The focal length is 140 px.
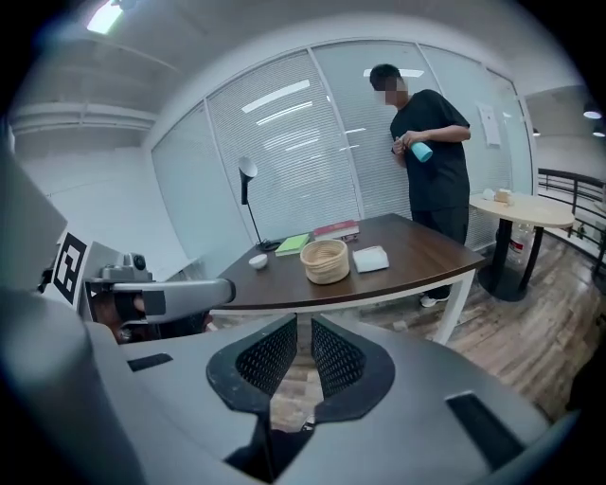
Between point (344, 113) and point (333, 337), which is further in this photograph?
point (344, 113)

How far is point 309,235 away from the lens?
3.367 ft

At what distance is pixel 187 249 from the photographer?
1.569m

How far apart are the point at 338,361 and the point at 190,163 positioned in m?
1.876

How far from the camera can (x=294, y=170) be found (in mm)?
1090

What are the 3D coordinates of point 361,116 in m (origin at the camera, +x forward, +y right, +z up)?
(0.850, 0.445, 0.989)

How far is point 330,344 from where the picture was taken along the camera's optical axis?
81mm

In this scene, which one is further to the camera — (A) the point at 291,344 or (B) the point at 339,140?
(B) the point at 339,140

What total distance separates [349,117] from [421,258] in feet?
3.689

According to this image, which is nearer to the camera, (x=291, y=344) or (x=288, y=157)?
(x=291, y=344)

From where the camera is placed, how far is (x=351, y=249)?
0.629 metres

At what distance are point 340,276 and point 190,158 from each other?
5.870 feet

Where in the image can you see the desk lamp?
[249,205]

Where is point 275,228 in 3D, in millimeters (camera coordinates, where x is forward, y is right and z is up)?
(1293, -265, 133)

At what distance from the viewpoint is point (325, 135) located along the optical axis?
0.955 meters

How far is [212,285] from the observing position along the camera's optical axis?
0.106 meters

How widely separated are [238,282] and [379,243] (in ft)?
2.210

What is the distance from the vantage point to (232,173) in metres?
1.165
